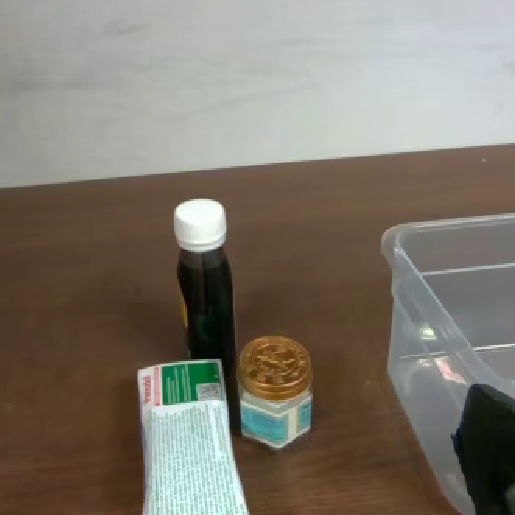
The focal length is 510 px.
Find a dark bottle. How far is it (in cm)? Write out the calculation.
Position in the image: (203, 268)
Opposite edges: (184, 320), (233, 314)
Size in pixels = √((233 - 184)² + (320 - 314)²) = 49 px
Real size ≈ 3.1 cm
Distance = focal length × real size / size in pixels = 510 × 3.1 / 49 = 32.3 cm
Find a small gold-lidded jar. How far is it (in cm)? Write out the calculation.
Position in the image: (274, 361)
Opposite edges: (275, 336), (275, 447)
Size in pixels = 447 - 336 = 111 px
Real size ≈ 6.0 cm
Distance = focal length × real size / size in pixels = 510 × 6.0 / 111 = 27.6 cm
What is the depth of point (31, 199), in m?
0.59
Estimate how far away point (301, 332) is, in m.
0.36
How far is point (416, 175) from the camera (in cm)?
58.7
